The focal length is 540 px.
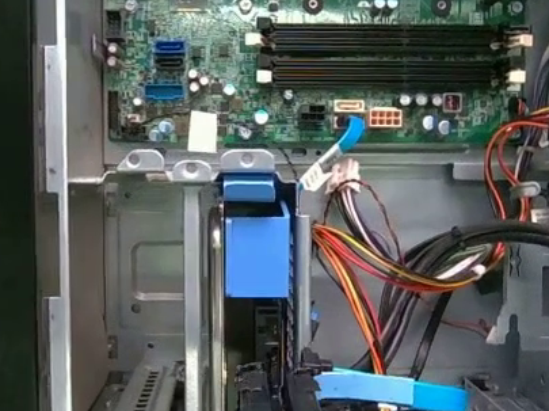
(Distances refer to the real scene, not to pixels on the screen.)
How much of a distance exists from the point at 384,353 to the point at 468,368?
0.10 m

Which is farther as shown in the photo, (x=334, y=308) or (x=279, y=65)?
(x=334, y=308)

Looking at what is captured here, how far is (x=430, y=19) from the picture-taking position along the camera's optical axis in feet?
1.05

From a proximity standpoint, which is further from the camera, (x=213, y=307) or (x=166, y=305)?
(x=166, y=305)

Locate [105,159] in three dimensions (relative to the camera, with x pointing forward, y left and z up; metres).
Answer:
(0.311, 0.101, 0.027)

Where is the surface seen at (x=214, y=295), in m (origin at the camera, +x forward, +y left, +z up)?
(0.183, 0.021, -0.031)

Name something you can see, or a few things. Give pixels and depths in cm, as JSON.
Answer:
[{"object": "disk", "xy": [254, 252], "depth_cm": 17.6}]

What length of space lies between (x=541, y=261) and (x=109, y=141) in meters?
0.25

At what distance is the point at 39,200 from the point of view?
0.511 ft

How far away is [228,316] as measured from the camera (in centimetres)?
18.2

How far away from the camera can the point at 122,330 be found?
1.072 ft

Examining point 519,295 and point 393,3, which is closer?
point 519,295

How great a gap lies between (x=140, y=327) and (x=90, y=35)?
0.17 m

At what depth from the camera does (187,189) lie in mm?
176

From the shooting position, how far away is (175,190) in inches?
12.83

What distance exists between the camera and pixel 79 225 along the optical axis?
0.26m

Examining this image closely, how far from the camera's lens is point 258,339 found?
0.599 feet

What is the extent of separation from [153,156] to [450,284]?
167 millimetres
